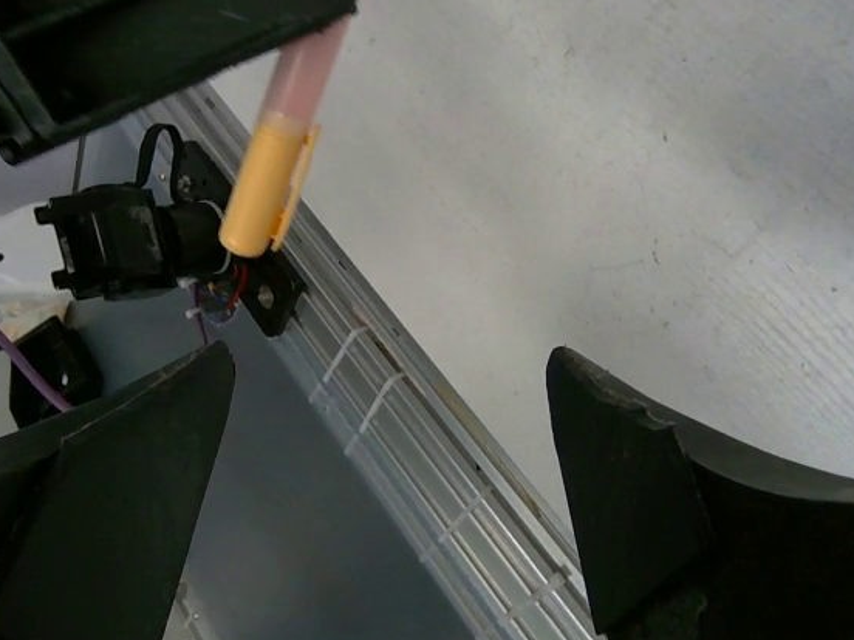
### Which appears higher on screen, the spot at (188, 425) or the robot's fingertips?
The robot's fingertips are higher in the frame.

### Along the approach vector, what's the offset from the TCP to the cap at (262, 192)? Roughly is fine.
The cap at (262, 192): 5 centimeters.

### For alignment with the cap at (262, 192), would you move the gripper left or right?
It's left for the cap at (262, 192).

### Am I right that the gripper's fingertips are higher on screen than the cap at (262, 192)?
No.

